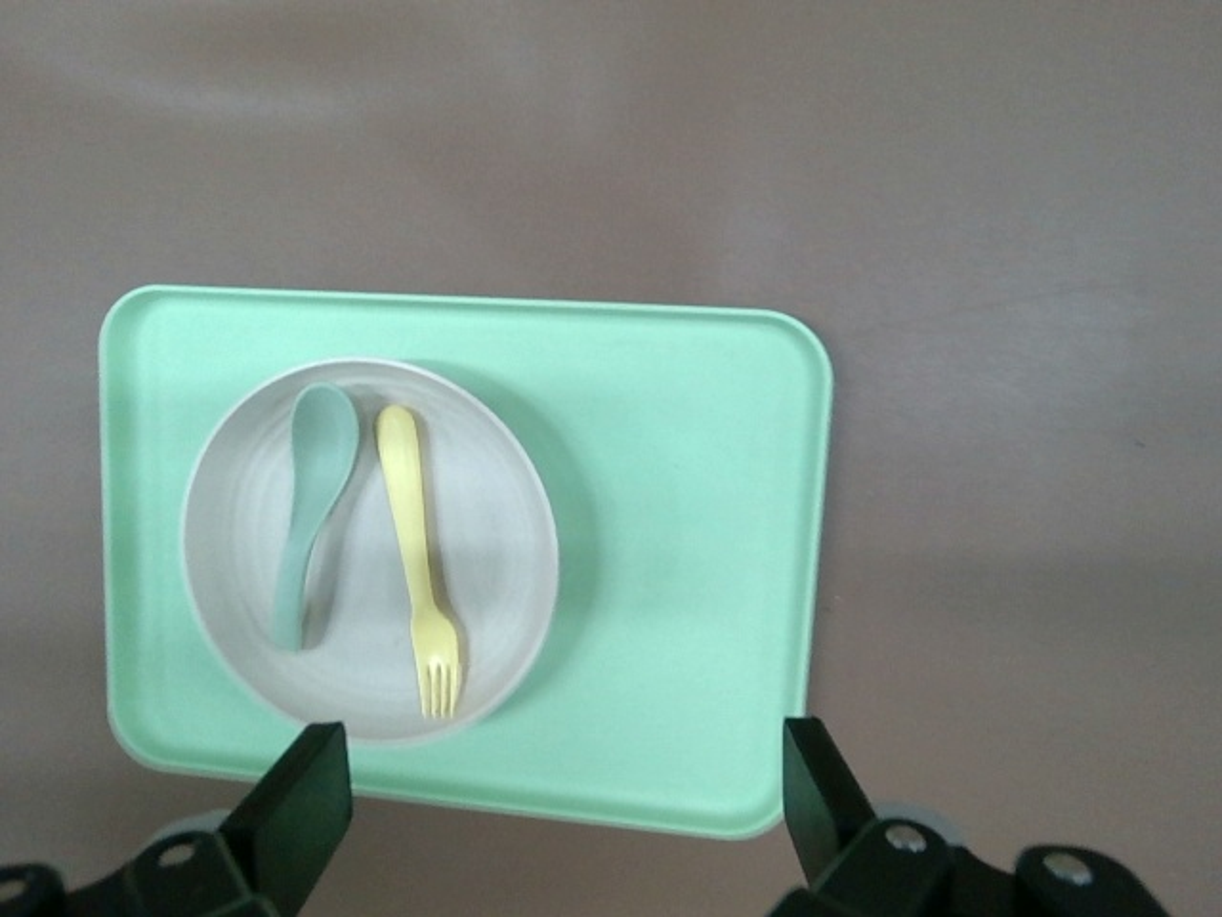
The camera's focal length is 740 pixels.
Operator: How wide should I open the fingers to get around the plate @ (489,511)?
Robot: I'd say 191 mm.
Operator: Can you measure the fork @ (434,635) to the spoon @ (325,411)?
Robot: Just about 125 mm.
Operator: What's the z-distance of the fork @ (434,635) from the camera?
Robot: That's 379 mm.
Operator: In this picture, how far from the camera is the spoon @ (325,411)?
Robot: About 362 mm from the camera.
